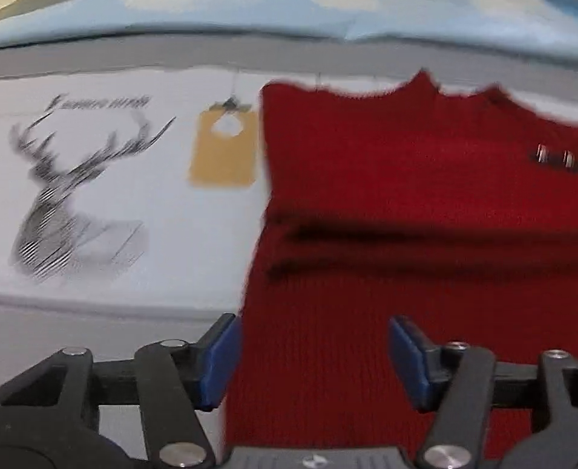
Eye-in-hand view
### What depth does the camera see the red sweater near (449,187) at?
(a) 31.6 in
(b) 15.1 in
b

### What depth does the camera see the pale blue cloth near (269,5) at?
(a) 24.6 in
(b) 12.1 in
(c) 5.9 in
a

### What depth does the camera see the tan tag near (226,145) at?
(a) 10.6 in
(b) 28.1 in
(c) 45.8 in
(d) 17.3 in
d

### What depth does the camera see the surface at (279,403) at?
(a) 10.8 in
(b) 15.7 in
a

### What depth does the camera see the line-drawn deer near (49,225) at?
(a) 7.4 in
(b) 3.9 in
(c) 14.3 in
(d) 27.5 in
c

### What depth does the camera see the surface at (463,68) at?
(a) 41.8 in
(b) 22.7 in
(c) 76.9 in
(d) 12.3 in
b

